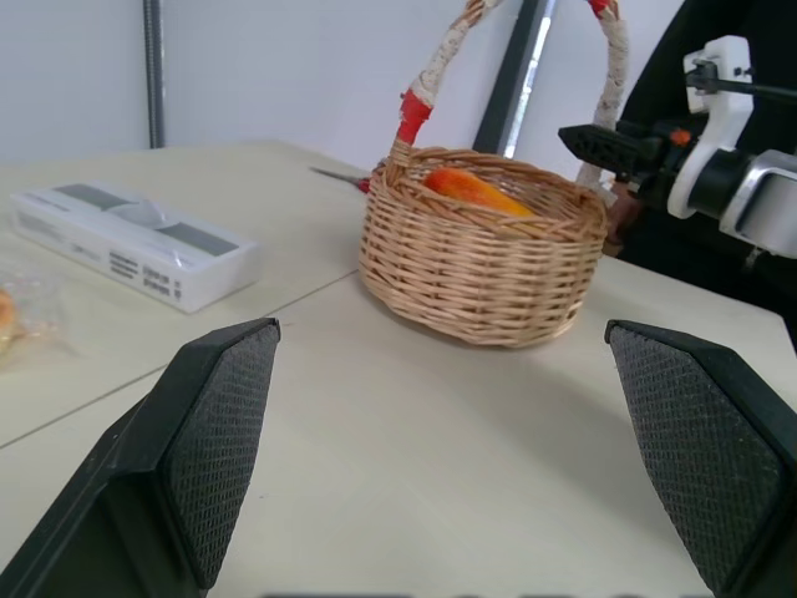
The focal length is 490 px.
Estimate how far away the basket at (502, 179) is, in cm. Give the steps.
Real size ≈ 16.7 cm
Endpoints: (396, 137), (606, 220)
Size in the image = √((606 - 396)² + (220 - 137)²) = 226 px
Depth = focal length · real size / size in the image = 490 · 16.7 / 226 = 36.2 cm
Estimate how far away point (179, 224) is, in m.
0.40
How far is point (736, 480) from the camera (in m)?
0.06
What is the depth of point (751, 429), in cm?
6.2
